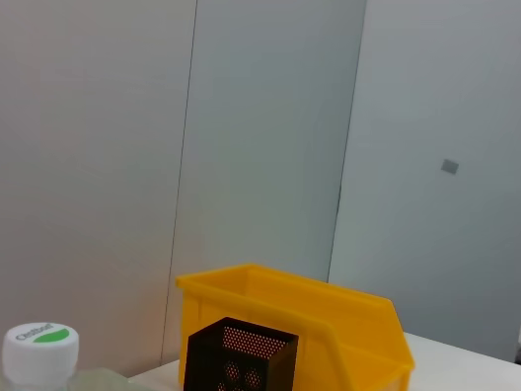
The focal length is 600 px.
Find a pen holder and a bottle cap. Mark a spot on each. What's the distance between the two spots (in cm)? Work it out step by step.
Pen holder: at (240, 361), depth ≈ 46.5 cm
Bottle cap: at (39, 351), depth ≈ 25.3 cm
Offset across the image ≈ 10.6 cm
Depth offset = 46.5 - 25.3 = 21.2 cm
Total distance = √(offset across the image² + depth offset²) = √(10.6² + 21.2²) = 23.7 cm
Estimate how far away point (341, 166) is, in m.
1.050
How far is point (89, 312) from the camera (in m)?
0.599
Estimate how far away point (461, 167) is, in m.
1.065
